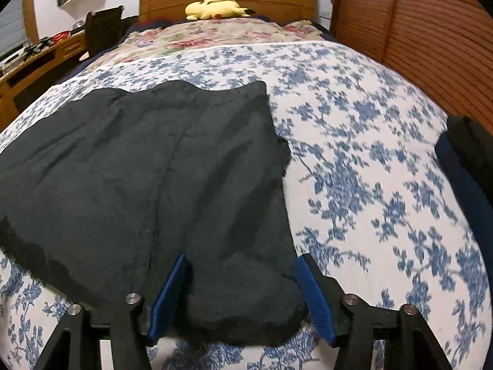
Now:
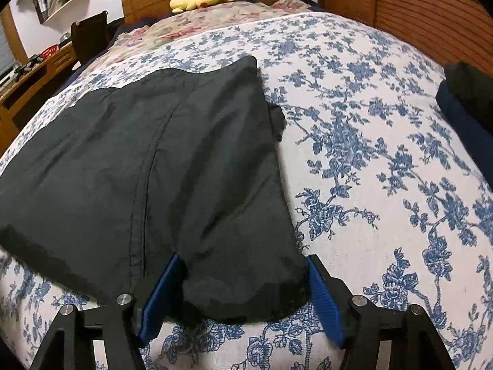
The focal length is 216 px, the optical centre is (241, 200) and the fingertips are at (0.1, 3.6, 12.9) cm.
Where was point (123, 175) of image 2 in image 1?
[133, 188]
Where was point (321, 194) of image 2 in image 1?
[319, 235]
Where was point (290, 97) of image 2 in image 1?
[297, 131]
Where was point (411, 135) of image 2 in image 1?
[406, 183]
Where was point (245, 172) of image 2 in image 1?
[252, 205]
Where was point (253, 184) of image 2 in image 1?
[259, 218]
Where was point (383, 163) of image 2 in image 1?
[378, 209]
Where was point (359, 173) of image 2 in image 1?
[355, 217]
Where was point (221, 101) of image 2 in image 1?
[233, 127]
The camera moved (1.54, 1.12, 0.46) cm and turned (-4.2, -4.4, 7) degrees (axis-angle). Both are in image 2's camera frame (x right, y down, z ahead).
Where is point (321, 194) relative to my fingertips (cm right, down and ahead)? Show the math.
Same point in image 1: (319, 235)
Lens distortion: too large to triangulate
Depth ~ 14.6 cm
Right of the camera ~ 5.7 cm
Down from the camera ~ -0.4 cm
Offset = (right, down, depth) - fingertips = (5.7, -0.4, 14.6) - (0.1, 3.6, 12.9) = (5.6, -4.0, 1.7) cm
Between the fingers? no
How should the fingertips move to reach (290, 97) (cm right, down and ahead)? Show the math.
Same point in image 1: (297, 131)
Lens distortion: too large to triangulate
Depth ~ 22.1 cm
Right of the camera ~ 5.6 cm
Down from the camera ~ -11.7 cm
Offset = (right, down, depth) - fingertips = (5.6, -11.7, 22.1) - (0.1, 3.6, 12.9) = (5.5, -15.3, 9.2) cm
Between the fingers? no
